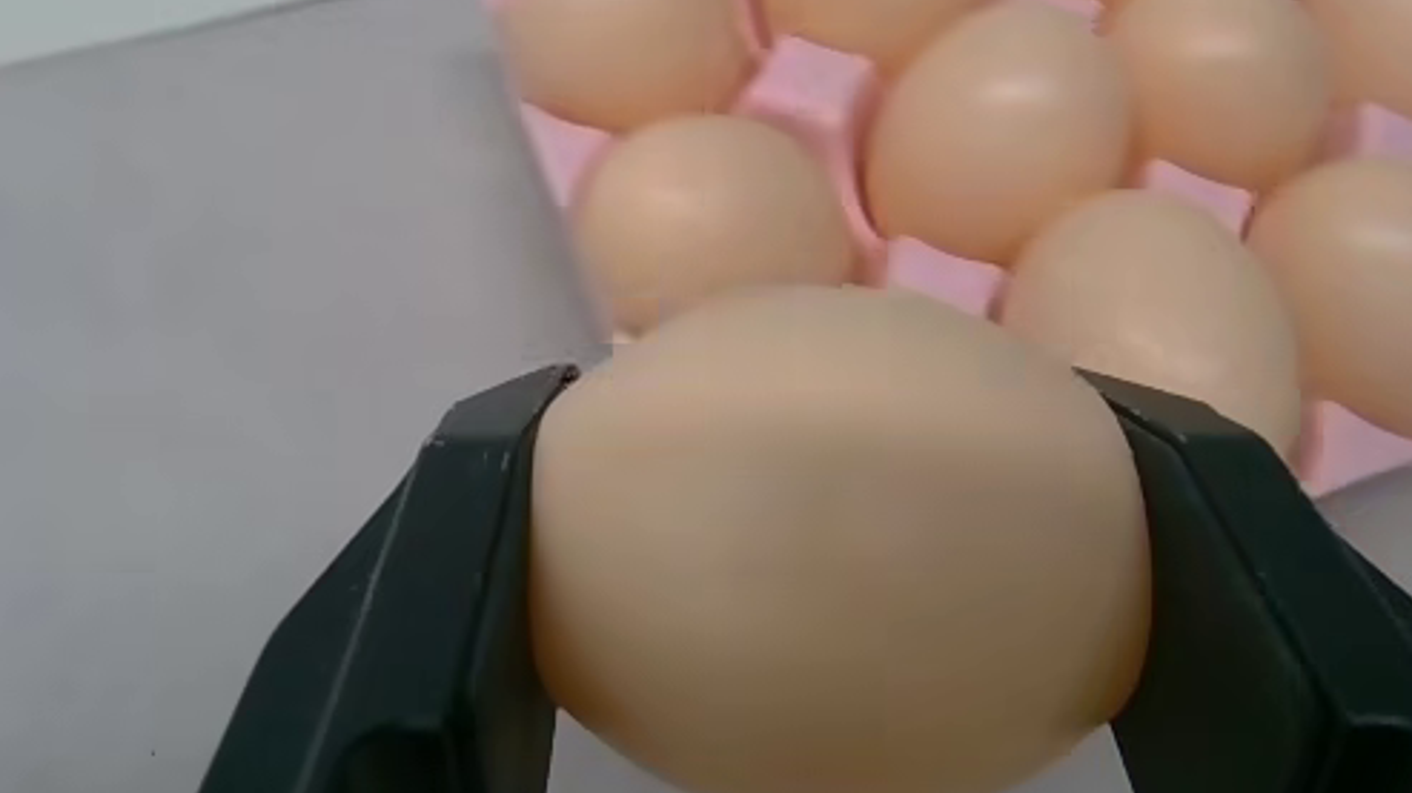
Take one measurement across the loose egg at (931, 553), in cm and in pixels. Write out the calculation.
Actual size ~ 4.2 cm
Endpoints: (534, 553), (1147, 553)
Size in the image = 1147 - 534 = 613 px
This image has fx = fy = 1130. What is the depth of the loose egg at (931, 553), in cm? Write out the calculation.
Depth = focal length * actual size / size in the image = 1130 * 4.2 / 613 = 7.7 cm
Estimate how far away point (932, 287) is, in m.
0.17
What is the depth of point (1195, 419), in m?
0.08
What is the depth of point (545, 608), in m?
0.08
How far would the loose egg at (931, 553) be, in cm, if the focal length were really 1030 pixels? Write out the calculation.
Depth = focal length * actual size / size in the image = 1030 * 4.2 / 613 = 7.1 cm
